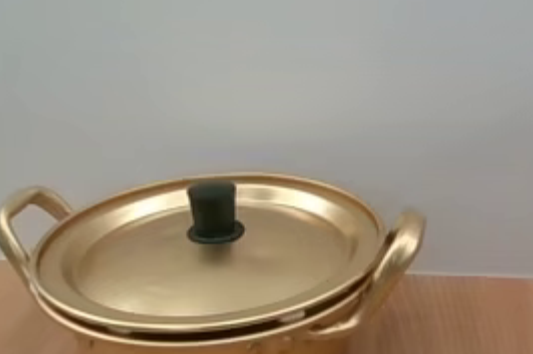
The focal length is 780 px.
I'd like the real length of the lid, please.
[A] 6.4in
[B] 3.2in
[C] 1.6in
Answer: A
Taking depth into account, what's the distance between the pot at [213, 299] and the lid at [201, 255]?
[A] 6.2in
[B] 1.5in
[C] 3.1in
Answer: B
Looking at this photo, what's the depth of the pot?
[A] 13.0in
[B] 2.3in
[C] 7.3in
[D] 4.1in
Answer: A
